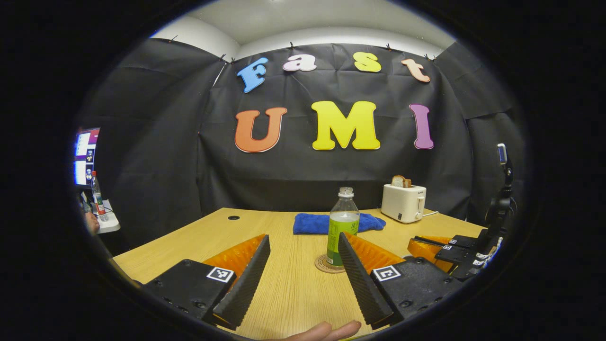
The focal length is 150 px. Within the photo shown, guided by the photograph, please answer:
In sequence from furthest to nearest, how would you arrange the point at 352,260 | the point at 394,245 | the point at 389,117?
the point at 389,117 → the point at 394,245 → the point at 352,260

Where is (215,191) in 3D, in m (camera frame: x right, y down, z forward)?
(-0.493, 0.120, 0.737)

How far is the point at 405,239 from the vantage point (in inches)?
13.70

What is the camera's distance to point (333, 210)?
0.267 meters

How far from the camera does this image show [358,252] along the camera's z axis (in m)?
0.102

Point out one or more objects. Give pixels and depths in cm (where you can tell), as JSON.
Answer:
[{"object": "coaster", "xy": [327, 265], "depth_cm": 26.4}, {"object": "water bottle", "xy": [343, 222]}, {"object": "tabletop", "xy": [289, 279], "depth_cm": 22.6}]

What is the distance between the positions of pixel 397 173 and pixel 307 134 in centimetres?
50.8

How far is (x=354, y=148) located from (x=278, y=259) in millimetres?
597

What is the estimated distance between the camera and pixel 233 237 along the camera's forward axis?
0.392 meters

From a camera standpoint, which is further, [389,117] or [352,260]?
[389,117]

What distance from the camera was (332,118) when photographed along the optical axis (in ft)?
2.192

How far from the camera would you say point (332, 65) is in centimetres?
67.1

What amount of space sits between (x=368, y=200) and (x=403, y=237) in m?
0.326

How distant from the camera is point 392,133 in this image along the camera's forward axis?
0.638m

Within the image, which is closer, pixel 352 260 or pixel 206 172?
pixel 352 260

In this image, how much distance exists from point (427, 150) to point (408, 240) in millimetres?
568

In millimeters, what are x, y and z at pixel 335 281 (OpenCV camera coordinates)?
(66, 246, 216)

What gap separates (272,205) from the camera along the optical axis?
2.334 ft
